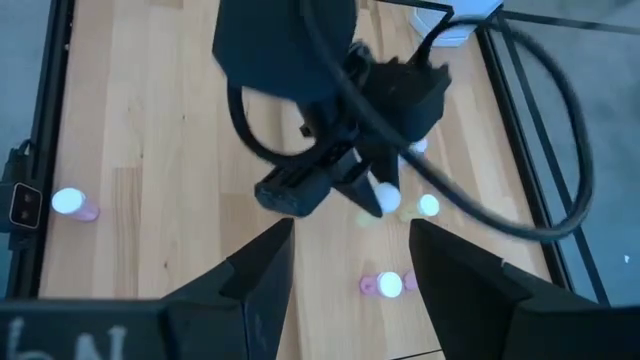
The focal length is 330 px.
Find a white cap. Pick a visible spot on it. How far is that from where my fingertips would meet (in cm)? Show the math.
Where the fingertips would meet: at (351, 233), depth ≈ 10.9 cm
White cap: at (390, 281), depth ≈ 34.9 cm
Forward = object depth − fingertip depth = 34.9 − 10.9 = 24.0 cm
Right of the fingertips ≈ 6.5 cm
Down from the fingertips ≈ 9.2 cm
Distance = √(forward² + right² + down²) = √(24.0² + 6.5² + 9.2²) = 26.5 cm
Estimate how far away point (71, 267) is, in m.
0.365
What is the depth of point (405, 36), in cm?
62.3
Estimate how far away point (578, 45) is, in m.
2.223
